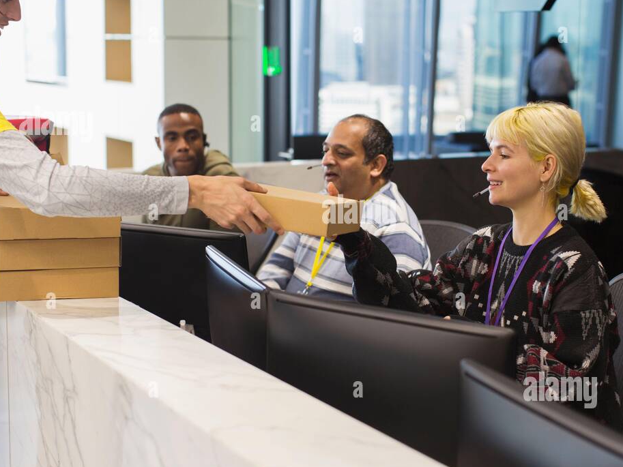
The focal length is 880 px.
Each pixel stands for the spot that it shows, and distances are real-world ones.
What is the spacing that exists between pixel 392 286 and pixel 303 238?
0.85 metres

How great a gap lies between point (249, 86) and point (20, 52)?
12.8 ft

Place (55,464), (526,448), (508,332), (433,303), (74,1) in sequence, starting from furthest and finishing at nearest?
(74,1) → (433,303) → (55,464) → (508,332) → (526,448)

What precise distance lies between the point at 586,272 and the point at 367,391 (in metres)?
0.74

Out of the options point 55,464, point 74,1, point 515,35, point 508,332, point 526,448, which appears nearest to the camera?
point 526,448

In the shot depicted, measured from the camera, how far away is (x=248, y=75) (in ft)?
18.9

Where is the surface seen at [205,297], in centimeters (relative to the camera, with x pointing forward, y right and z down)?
(214, -25, 16)

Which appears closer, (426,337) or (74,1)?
(426,337)

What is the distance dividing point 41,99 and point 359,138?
19.6ft

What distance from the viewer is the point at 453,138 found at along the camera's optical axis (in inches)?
335

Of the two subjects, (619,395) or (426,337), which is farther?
(619,395)

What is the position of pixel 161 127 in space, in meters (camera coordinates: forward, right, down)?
(3.91, -0.66, -0.47)

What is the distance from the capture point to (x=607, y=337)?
1857mm

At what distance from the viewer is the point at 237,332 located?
1724 mm

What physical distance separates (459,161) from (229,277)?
2999 mm

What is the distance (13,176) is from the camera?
65.0 inches

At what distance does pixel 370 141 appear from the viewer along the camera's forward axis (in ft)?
9.57

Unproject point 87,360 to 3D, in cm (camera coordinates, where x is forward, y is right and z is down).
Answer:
(162, -41, 23)

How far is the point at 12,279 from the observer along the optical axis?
196 centimetres

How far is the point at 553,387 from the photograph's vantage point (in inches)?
66.8

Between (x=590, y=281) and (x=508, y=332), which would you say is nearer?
(x=508, y=332)

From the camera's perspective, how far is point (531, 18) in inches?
400

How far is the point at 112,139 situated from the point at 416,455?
6145 mm
